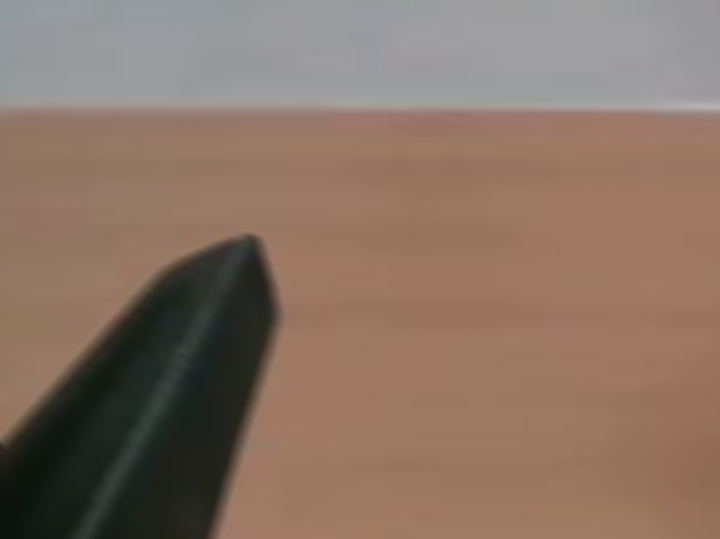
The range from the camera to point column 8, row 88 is 101.6 cm.
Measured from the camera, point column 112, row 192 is 87.2 cm away.
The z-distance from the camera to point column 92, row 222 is 82.8 cm.
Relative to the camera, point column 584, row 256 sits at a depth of 74.9 cm.
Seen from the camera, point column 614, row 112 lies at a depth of 97.8 cm.
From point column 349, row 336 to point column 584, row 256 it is 18.3 cm.
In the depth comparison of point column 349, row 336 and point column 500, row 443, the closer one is point column 500, row 443.
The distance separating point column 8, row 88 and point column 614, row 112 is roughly 52.4 cm.
